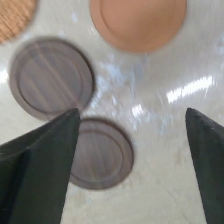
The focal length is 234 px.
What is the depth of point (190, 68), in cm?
23.5
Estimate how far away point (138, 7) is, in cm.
22.1
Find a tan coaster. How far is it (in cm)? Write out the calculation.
Position in the image: (138, 0)
Opposite edges: (89, 2), (186, 2)
Size in the image = 186 − 89 = 97 px
Real size ≈ 9.2 cm
Depth = focal length × real size ÷ size in the image = 234 × 9.2 ÷ 97 = 22.2 cm
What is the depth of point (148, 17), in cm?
22.3
